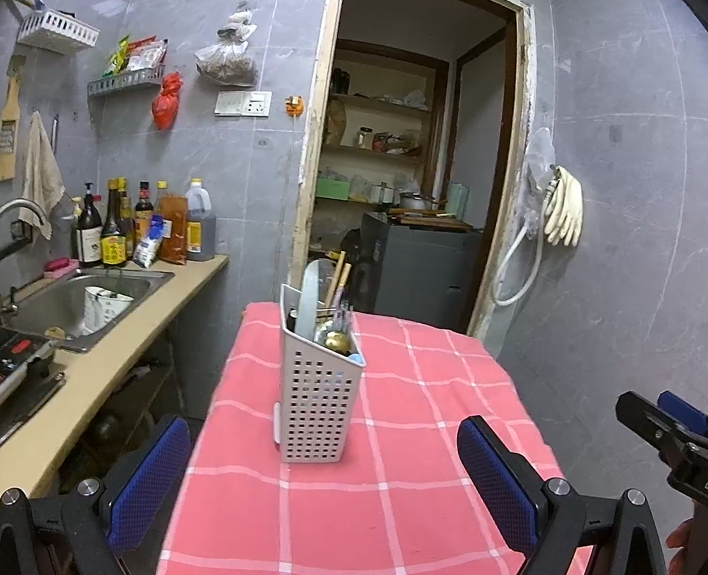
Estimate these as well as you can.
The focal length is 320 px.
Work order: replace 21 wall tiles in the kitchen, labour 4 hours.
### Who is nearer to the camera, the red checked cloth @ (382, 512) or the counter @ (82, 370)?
red checked cloth

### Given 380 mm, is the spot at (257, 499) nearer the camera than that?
Yes.

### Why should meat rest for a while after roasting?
Resting lets the juices settle back through the meat, so less runs out when it is cut.

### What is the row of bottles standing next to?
The bottles are standing on the counter next to the sink.

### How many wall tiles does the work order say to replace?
21 tiles

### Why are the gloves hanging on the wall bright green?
They aren't green; they're cream.

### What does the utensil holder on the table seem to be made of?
It seems to be made of plastic.

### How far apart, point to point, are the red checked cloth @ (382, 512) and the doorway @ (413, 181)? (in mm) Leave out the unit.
2150

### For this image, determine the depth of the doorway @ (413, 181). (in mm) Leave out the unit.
2150

